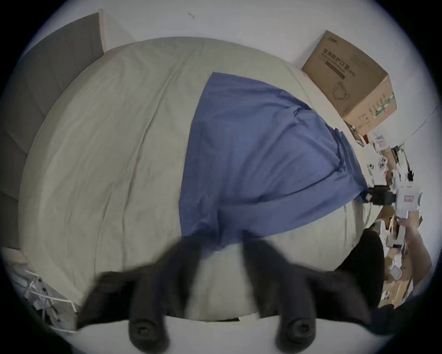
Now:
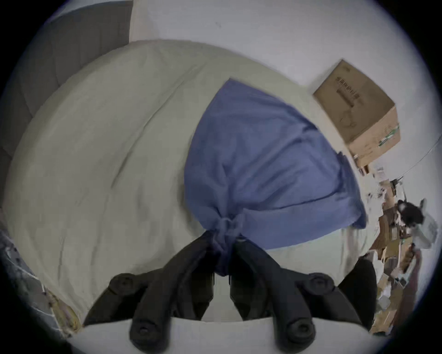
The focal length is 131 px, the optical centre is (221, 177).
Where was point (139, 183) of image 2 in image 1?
[149, 201]
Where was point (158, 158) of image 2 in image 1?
[161, 174]
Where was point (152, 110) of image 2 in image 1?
[144, 126]
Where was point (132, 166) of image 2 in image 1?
[139, 187]
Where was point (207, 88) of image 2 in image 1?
[192, 89]
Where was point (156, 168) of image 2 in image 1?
[161, 184]
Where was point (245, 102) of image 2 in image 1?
[232, 95]
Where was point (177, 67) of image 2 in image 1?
[158, 72]
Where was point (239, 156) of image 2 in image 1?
[233, 156]
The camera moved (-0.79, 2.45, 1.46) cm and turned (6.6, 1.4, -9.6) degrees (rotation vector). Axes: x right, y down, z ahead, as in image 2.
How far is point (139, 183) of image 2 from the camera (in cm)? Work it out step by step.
Match in image 1: (149, 201)
Lens distortion: too large to triangulate
Estimated depth ≈ 12.9 cm
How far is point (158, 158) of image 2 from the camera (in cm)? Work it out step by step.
Match in image 1: (161, 174)
Lens distortion: small
Corrected for the turn = (161, 174) rotated by (-6.6, -1.4, 9.6) degrees = (157, 179)
Shift in y = 179 - 158 = 21 px
Pixels from centre = 179 - 177 = 2 px
Depth = (focal length · move down - pixels from centre · move ahead) / shift = (131 · 2.45 - 2 · 1.46) / 21 = (320.95 - 2.92) / 21 = 318.03 / 21 = 15.1 cm
